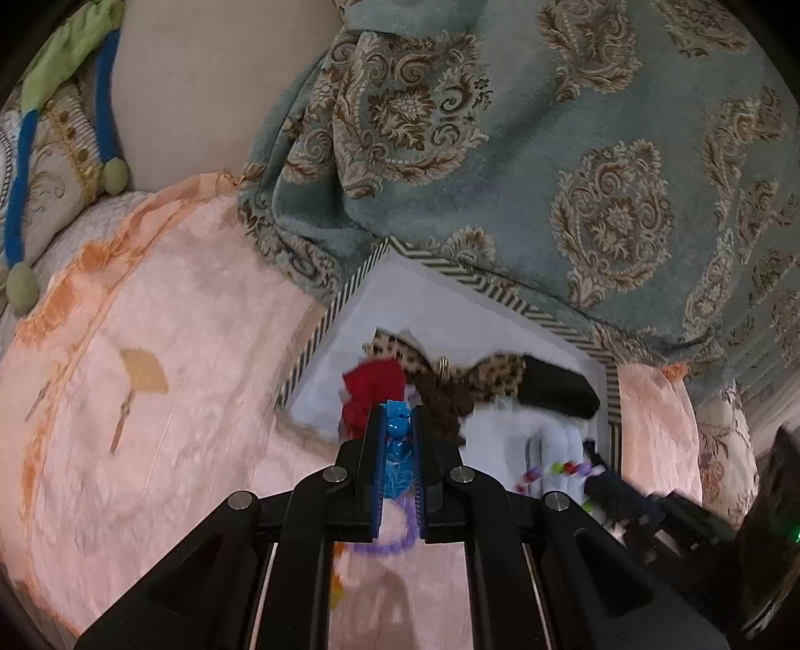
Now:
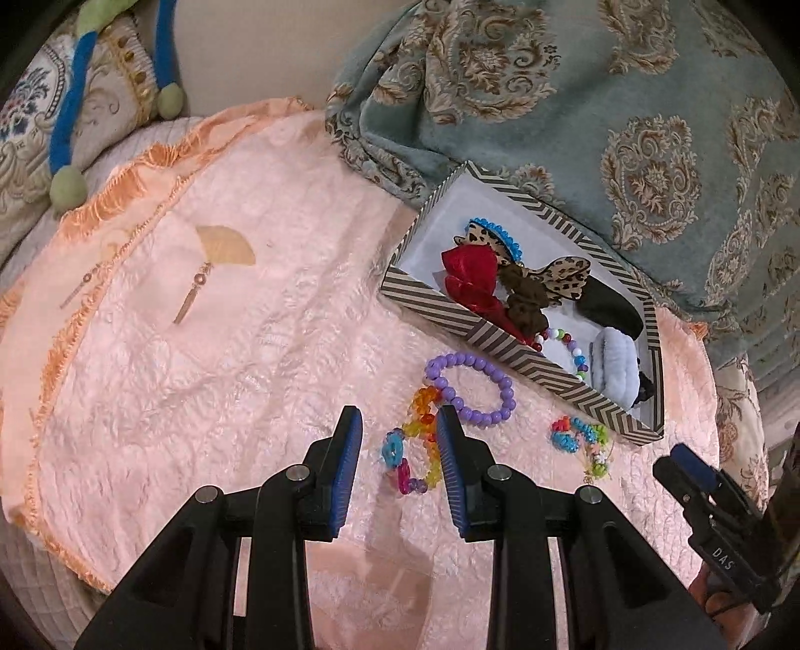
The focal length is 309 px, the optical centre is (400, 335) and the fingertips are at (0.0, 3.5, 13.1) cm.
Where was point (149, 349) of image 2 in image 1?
[94, 475]
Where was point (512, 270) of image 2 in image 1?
[426, 380]
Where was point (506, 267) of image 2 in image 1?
[421, 376]
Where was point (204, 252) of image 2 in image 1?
[128, 378]
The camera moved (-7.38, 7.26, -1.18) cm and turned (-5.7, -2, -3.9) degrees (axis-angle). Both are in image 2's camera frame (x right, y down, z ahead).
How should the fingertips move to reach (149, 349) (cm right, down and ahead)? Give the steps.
Same point in image 1: (94, 475)
Lens distortion: too large to triangulate
Depth ≈ 16.3 cm
Right of the camera ≈ -17.6 cm
Down from the camera ≈ 1.0 cm
Offset = (right, down, depth) - fingertips = (-17.6, 1.0, 16.3) - (0.0, 3.5, 13.1) = (-17.6, -2.5, 3.2) cm
Between the fingers? no
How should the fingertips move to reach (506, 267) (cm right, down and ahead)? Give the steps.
Same point in image 1: (421, 376)
Lens distortion: small
Without the rotation = (421, 376) rotated by (5.7, 2, 3.9) degrees = (430, 347)
Disparity in y = 347 - 267 = 80 px
Pixels from centre = 347 - 335 = 12 px
Depth = (focal length · move down - pixels from centre · move ahead) / disparity = (309 · 7.26 - 12 · (-1.18)) / 80 = (2243.34 - (-14.16)) / 80 = 2257.5 / 80 = 28.2 cm
Right of the camera ≈ 10.3 cm
Down from the camera ≈ -6.6 cm
Offset = (right, down, depth) - fingertips = (10.3, -6.6, 28.2) - (0.0, 3.5, 13.1) = (10.3, -10.1, 15.1) cm
Between the fingers? no
